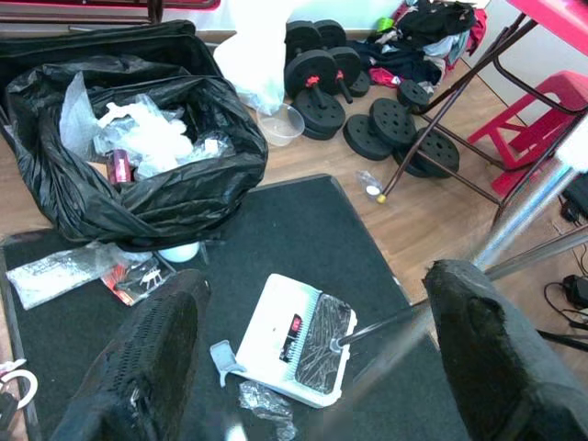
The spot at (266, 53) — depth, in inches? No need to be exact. 48 in
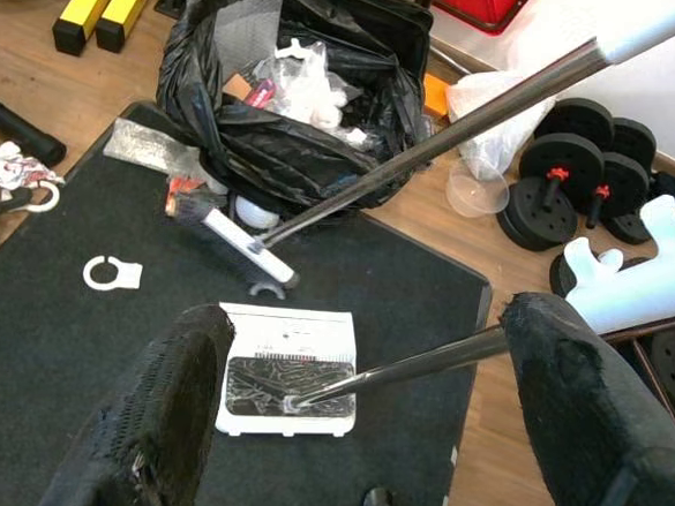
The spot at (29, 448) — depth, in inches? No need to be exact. 28 in
